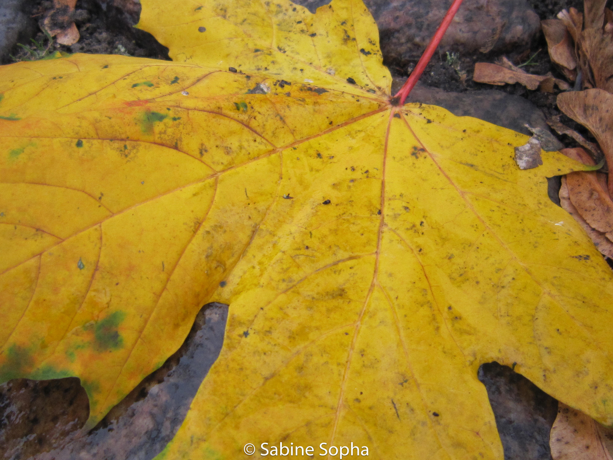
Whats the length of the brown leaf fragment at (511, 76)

3.0 cm.

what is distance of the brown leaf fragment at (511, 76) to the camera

13.4 cm.

